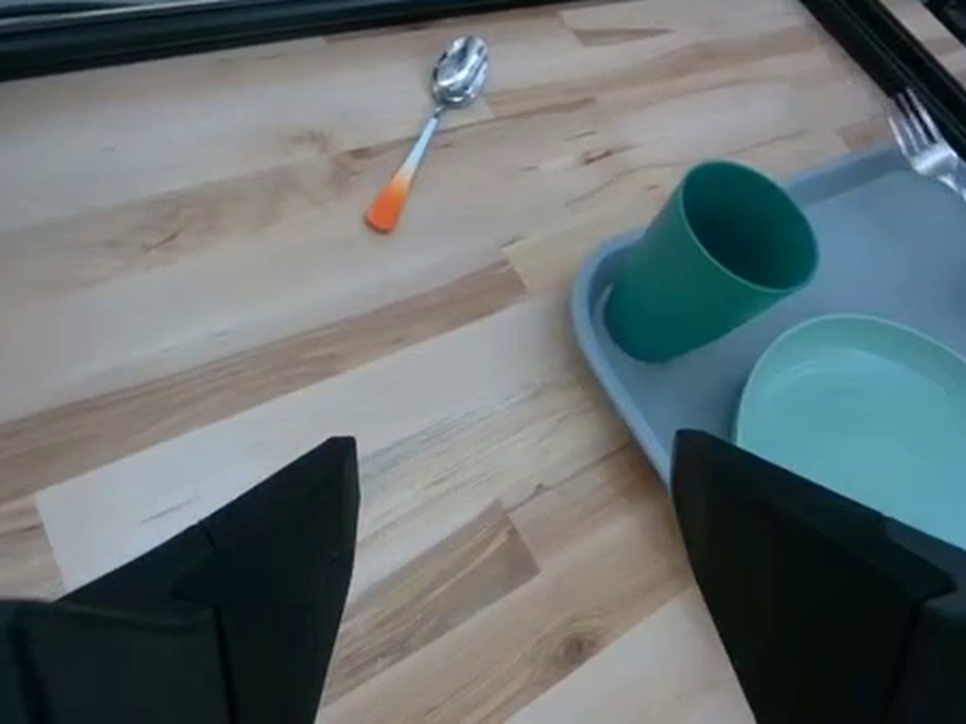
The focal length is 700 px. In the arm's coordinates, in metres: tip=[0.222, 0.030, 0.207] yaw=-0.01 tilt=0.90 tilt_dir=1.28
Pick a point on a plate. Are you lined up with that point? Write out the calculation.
Plate: pixel (871, 411)
Spot straight below the gripper: (302, 630)
Gap right in the image ≈ 0.337 m
Gap up in the image ≈ 0.135 m
Image right, in the arm's axes = (cos(yaw), sin(yaw)) = (cos(-0.01), sin(-0.01)) = (1.000, -0.010)
Image up, in the arm's axes = (-sin(yaw), cos(yaw)) = (0.010, 1.000)
Move = gap right × image right + gap up × image up = 0.337 × (1.000, -0.010) + 0.135 × (0.010, 1.000) = (0.338, 0.132) m
New position = tip + move = (0.222, 0.030) + (0.338, 0.132) = (0.560, 0.162) m
Distance to move = √(0.338² + 0.132²) = 0.363 m
Lined up (within 0.02 m)? 0.363 ≥ 0.02, so no
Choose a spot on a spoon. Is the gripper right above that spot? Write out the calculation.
Spoon: pixel (465, 63)
Spot straight below the gripper: (302, 630)
Gap right in the image ≈ 0.069 m
Gap up in the image ≈ 0.351 m
Image right, in the arm's axes = (cos(yaw), sin(yaw)) = (cos(-0.01), sin(-0.01)) = (1.000, -0.010)
Image up, in the arm's axes = (-sin(yaw), cos(yaw)) = (0.010, 1.000)
Move = gap right × image right + gap up × image up = 0.069 × (1.000, -0.010) + 0.351 × (0.010, 1.000) = (0.073, 0.350) m
New position = tip + move = (0.222, 0.030) + (0.073, 0.350) = (0.295, 0.380) m
Distance to move = √(0.073² + 0.350²) = 0.358 m
Lined up (within 0.02 m)? 0.358 ≥ 0.02, so no
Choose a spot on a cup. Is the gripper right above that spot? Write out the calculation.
Cup: pixel (709, 282)
Spot straight below the gripper: (302, 630)
Gap right in the image ≈ 0.158 m
Gap up in the image ≈ 0.144 m
Image right, in the arm's axes = (cos(yaw), sin(yaw)) = (cos(-0.01), sin(-0.01)) = (1.000, -0.010)
Image up, in the arm's axes = (-sin(yaw), cos(yaw)) = (0.010, 1.000)
Move = gap right × image right + gap up × image up = 0.158 × (1.000, -0.010) + 0.144 × (0.010, 1.000) = (0.159, 0.142) m
New position = tip + move = (0.222, 0.030) + (0.159, 0.142) = (0.381, 0.172) m
Distance to move = √(0.159² + 0.142²) = 0.213 m
Lined up (within 0.02 m)? 0.213 ≥ 0.02, so no
